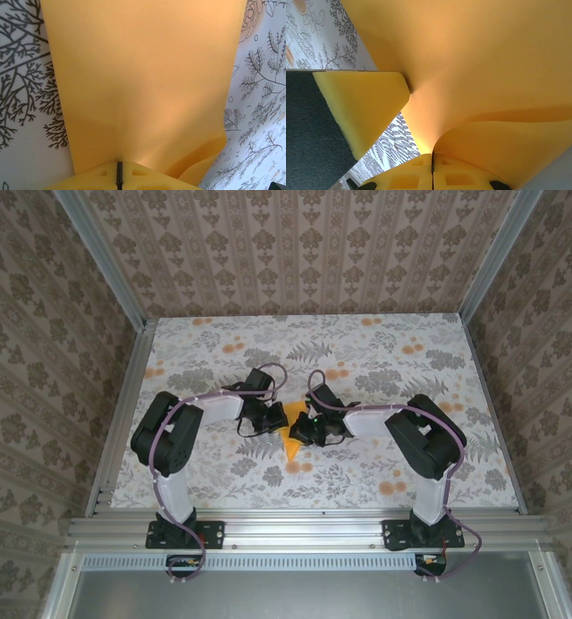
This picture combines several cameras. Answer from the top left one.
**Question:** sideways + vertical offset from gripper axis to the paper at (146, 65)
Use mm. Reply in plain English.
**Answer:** 10 mm right and 46 mm up, then it's aligned.

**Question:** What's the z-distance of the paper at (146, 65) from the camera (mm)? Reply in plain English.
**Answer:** About 79 mm.

